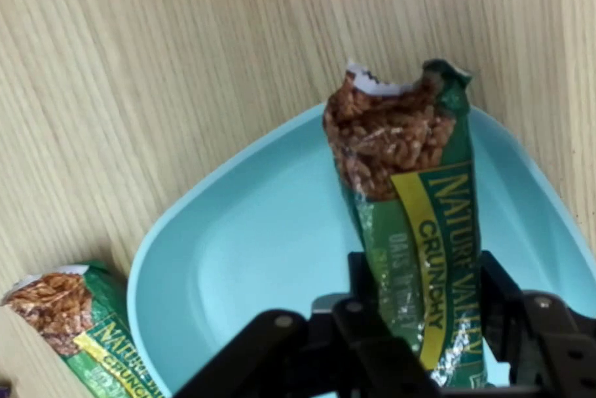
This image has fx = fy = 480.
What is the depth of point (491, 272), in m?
0.147
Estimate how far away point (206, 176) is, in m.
0.219
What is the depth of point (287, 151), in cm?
20.4
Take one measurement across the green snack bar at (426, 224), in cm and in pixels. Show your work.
Physical size ≈ 3.6 cm
Opposite edges: (357, 229), (477, 222)
Apparent size = √((477 − 357)² + (229 − 222)²) = 120 px
